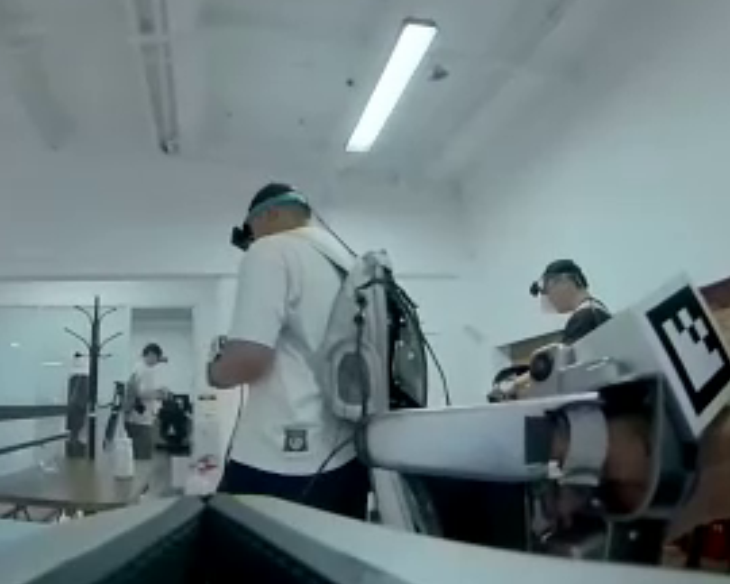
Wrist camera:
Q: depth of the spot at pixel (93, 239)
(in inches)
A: It's roughly 118.4 inches from the lens.
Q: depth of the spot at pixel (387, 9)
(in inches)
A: It's roughly 98.5 inches from the lens.
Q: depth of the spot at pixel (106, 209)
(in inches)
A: It's roughly 122.1 inches from the lens.
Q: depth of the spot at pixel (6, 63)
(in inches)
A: It's roughly 76.2 inches from the lens.
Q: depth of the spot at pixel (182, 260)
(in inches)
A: It's roughly 129.2 inches from the lens.
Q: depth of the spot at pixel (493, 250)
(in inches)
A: It's roughly 158.9 inches from the lens.
